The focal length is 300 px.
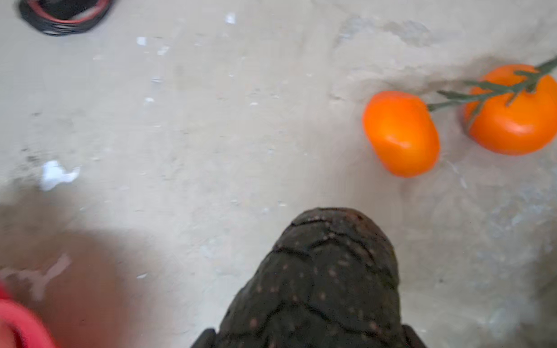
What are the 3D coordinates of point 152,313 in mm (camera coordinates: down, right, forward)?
(78, -74, 190)

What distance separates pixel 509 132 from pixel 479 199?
0.120ft

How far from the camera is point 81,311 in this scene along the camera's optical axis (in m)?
0.20

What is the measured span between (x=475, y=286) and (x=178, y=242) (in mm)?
169

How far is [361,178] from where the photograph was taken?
0.17 metres

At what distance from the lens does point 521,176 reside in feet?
0.50

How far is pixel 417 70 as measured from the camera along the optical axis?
0.18 m

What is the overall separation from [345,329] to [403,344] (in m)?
0.02

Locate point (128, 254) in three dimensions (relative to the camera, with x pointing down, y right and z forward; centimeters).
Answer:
(4.8, -9.4, 20.3)

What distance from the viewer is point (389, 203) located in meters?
0.17

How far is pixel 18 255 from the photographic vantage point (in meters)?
0.23

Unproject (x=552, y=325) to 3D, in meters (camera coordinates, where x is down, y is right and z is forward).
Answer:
(0.067, 0.130, 0.135)

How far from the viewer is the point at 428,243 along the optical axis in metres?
0.16

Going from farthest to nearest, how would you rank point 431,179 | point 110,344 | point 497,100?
1. point 110,344
2. point 431,179
3. point 497,100

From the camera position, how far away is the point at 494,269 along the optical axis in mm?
146

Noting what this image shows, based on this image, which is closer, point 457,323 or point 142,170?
point 457,323

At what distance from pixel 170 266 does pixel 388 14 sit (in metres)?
0.20

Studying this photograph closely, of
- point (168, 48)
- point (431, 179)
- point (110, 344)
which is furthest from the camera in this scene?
point (168, 48)

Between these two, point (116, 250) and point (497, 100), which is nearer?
point (497, 100)

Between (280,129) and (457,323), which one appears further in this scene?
(280,129)

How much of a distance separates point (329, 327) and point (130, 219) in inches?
7.00

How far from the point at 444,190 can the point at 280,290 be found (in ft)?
0.41

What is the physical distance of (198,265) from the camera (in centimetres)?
18.9
